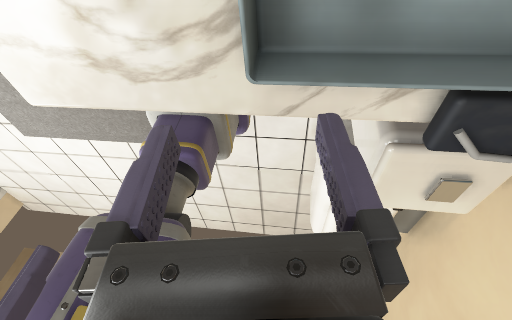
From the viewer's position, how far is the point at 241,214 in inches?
94.43

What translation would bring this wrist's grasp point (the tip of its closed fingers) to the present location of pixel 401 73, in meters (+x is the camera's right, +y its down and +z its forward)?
(0.115, -0.051, 0.067)

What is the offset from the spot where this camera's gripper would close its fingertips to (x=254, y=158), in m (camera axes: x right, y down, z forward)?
(-0.005, 0.004, 1.619)

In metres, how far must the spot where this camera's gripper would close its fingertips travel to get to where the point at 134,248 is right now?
0.075

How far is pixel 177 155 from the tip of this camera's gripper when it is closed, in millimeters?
36

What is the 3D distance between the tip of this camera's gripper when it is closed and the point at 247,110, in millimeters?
167

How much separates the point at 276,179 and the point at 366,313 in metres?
1.852

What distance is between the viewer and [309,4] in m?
0.198

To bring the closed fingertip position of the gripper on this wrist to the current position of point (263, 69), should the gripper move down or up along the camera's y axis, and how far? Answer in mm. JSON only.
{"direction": "up", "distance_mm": 59}

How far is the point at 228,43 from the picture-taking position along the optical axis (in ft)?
0.768

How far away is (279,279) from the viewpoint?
2.44 inches

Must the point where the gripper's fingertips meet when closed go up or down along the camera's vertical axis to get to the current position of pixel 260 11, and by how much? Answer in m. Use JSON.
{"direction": "up", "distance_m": 0.103}

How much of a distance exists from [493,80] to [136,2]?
279mm

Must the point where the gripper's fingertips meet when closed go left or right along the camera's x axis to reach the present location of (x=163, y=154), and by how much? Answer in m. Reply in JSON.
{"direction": "left", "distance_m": 0.035}

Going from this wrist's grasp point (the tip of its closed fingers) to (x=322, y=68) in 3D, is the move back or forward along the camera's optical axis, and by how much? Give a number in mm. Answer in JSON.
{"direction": "forward", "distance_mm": 78}

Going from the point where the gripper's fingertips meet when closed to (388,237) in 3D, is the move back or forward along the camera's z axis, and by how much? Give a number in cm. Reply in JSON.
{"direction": "back", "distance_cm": 5.4}

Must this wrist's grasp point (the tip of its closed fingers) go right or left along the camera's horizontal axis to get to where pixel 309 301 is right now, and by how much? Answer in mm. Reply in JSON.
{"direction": "right", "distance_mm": 17}

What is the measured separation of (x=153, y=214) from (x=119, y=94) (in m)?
0.249

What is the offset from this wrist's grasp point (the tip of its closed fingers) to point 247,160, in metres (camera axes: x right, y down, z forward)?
(-0.053, 0.017, 1.646)

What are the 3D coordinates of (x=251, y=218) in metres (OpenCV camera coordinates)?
(-0.042, 0.545, 2.434)
